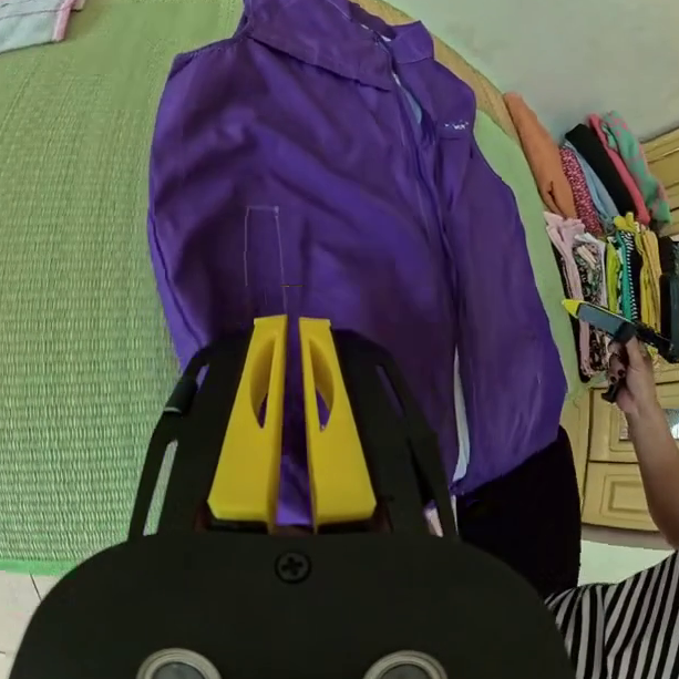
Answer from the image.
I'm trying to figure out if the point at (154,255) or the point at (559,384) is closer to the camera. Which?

The point at (154,255).

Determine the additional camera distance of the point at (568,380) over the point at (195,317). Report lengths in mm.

Approximately 616 mm.

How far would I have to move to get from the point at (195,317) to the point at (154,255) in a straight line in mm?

Approximately 74 mm.

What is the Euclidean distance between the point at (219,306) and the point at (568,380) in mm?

Approximately 1061 mm.

